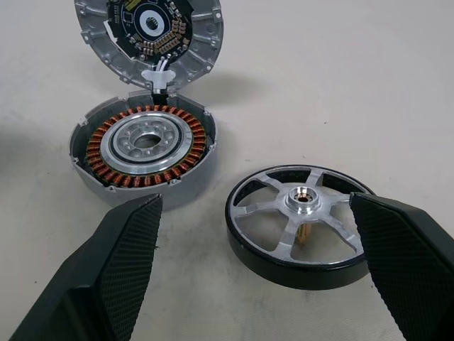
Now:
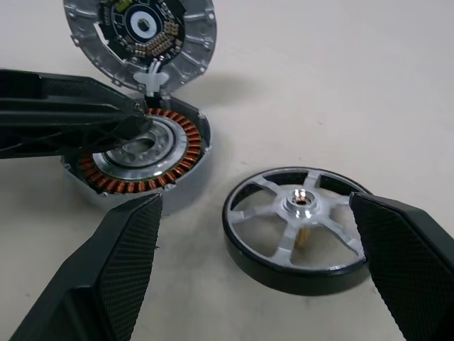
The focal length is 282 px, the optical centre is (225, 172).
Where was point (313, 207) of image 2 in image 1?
[314, 204]
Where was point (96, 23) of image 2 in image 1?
[106, 21]
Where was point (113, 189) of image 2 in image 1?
[119, 183]
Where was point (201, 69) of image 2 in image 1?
[208, 67]
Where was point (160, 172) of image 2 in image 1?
[166, 167]
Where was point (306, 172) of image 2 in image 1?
[309, 170]
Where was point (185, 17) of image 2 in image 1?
[192, 16]
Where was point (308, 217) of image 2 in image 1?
[309, 213]
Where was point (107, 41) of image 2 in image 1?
[116, 39]
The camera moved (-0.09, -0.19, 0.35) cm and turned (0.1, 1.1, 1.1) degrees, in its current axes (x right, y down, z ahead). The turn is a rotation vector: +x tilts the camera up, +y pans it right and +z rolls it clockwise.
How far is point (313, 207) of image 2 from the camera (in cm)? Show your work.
Match in image 1: (314, 204)
Lens distortion: small
Corrected for the turn = (314, 204) rotated by (-0.1, -1.1, -1.1) degrees = (309, 203)
Shift in x = 309 - 313 = -4 px, too small to triangulate
Depth by eye ≈ 14.0 cm
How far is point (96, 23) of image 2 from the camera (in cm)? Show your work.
Match in image 1: (106, 21)
Lens distortion: small
Corrected for the turn = (106, 21) rotated by (-0.1, -1.1, -1.1) degrees = (97, 23)
Shift in x = 97 - 96 = 1 px, too small to triangulate
Depth by eye ≈ 17.2 cm
